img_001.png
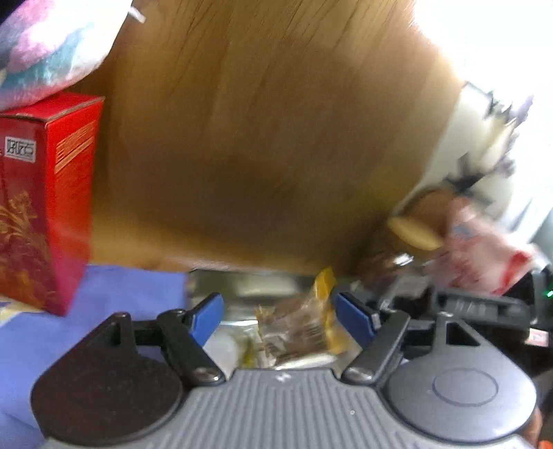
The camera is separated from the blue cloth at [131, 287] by 24.9 cm.
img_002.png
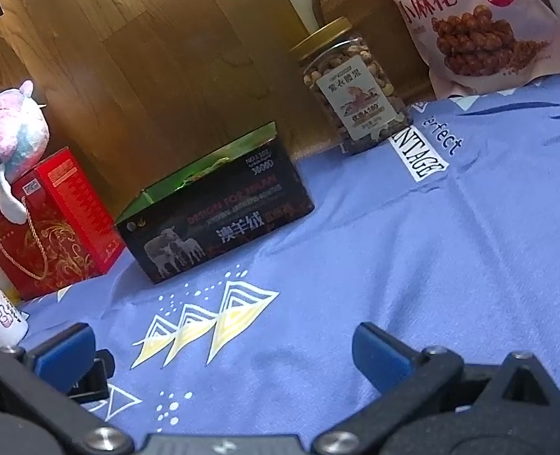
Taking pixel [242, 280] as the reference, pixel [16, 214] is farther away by 13.4 cm.
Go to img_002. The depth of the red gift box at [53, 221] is 51.3 cm.
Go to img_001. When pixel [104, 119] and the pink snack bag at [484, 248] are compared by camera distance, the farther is the pink snack bag at [484, 248].
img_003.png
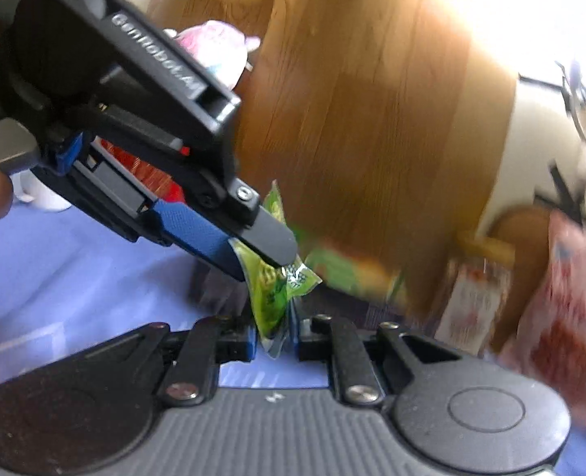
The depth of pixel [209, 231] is 15.4 cm.
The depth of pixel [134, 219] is 14.2 cm.
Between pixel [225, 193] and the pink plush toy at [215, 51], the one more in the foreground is pixel [225, 193].
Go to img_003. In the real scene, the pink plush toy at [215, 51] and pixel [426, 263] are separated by 43.4 cm, point to point.
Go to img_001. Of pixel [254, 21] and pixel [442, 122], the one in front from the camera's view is pixel [254, 21].
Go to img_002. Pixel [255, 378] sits 23.8 cm from the camera.
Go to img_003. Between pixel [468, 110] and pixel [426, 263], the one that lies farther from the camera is pixel [426, 263].
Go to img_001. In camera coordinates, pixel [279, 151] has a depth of 27.6 cm.
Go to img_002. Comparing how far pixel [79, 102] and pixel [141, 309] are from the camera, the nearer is pixel [141, 309].
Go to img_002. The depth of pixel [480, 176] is 28.7 cm.
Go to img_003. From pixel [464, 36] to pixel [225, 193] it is 45.2 cm.
